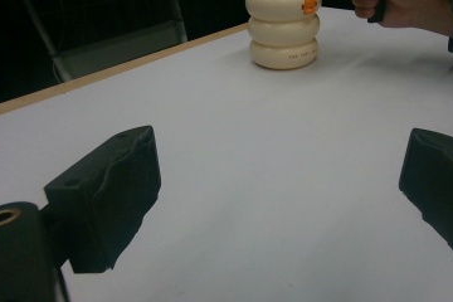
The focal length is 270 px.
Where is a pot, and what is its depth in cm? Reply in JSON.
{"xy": [283, 38], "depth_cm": 36.2}
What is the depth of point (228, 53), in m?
0.48
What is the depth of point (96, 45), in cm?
158.1
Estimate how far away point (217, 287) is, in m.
0.16
